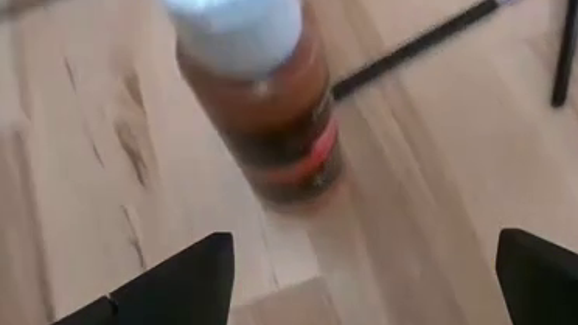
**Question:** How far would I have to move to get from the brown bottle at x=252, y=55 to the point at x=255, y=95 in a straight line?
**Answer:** 12 mm

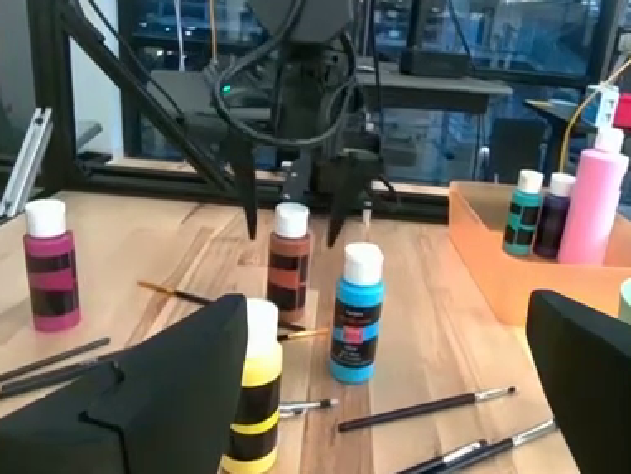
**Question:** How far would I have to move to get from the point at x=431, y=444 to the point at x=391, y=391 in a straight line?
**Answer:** 55 mm

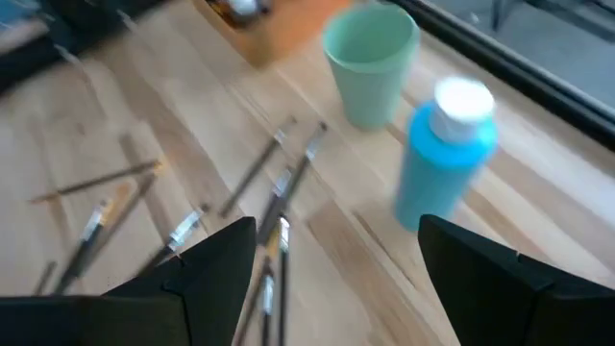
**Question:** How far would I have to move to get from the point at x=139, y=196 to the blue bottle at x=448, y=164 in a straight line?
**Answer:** 335 mm

